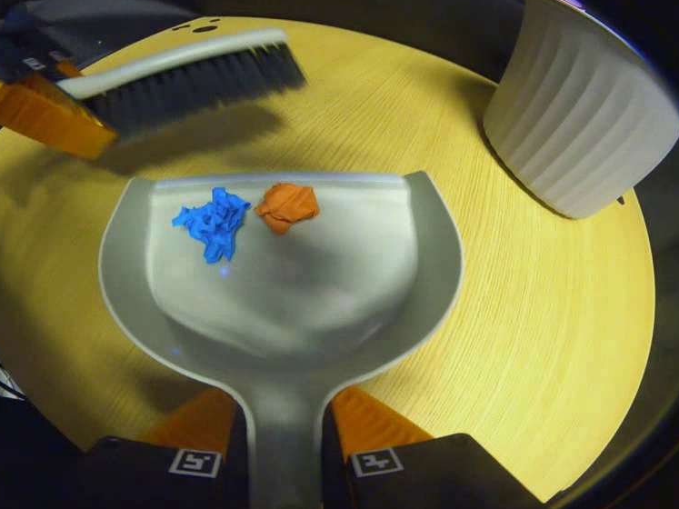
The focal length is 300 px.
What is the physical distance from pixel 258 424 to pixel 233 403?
1.6cm

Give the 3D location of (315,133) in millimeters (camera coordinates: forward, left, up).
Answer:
(229, 16, 117)

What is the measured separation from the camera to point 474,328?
176 mm

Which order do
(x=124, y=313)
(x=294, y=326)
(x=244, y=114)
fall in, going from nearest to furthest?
(x=124, y=313) < (x=294, y=326) < (x=244, y=114)

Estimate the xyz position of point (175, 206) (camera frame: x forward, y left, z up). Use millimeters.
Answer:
(158, 101, 34)

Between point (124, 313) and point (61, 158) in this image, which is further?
point (61, 158)

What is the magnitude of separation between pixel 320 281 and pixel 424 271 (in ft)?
0.189

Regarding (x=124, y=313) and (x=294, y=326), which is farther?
(x=294, y=326)

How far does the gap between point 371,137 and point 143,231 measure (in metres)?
0.200

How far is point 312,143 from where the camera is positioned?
22.3 centimetres

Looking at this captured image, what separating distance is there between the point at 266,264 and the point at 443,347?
0.122m

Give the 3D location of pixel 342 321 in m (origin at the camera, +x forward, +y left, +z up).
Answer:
(0.148, -0.002, -0.039)

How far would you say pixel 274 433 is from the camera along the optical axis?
0.088 m

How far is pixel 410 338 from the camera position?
12.1 centimetres

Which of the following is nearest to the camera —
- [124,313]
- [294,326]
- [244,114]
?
[124,313]

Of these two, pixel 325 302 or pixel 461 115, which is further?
pixel 461 115

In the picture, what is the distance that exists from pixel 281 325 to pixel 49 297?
0.186 meters

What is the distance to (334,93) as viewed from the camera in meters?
0.261

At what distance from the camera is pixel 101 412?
11.5cm

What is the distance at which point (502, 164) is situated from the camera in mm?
254

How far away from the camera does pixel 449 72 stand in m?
0.336

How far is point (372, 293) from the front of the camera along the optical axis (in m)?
0.156

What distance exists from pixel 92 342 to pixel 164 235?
0.101 meters
